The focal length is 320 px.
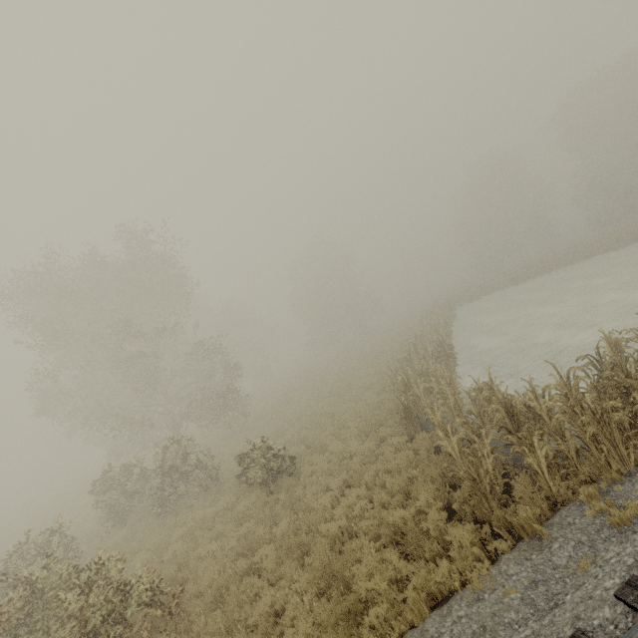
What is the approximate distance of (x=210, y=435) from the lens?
26.8 meters

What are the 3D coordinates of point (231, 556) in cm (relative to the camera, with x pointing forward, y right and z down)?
(877, -240, 653)

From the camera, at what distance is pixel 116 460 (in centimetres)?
2767

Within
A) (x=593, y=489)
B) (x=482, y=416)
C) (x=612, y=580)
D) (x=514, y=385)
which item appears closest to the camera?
(x=612, y=580)

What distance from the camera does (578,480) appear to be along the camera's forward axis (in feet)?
20.1

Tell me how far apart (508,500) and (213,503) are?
11.1 m

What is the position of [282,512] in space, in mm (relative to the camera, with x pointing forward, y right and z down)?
(9539, -1088, 5798)

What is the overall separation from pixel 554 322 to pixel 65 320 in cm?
2983

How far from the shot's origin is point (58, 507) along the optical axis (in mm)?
25188

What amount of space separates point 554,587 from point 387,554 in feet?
9.36

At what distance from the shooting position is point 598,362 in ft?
29.1

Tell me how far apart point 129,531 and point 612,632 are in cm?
1594

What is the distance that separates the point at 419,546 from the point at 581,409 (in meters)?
4.20

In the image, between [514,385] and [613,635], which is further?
[514,385]

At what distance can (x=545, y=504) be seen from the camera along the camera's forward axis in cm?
595

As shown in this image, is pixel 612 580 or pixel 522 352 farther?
pixel 522 352

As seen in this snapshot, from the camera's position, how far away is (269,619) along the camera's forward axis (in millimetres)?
6184

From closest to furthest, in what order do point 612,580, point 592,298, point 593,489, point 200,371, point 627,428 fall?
point 612,580 → point 593,489 → point 627,428 → point 592,298 → point 200,371

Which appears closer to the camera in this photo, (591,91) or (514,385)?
(514,385)

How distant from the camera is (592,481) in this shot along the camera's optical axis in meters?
6.27
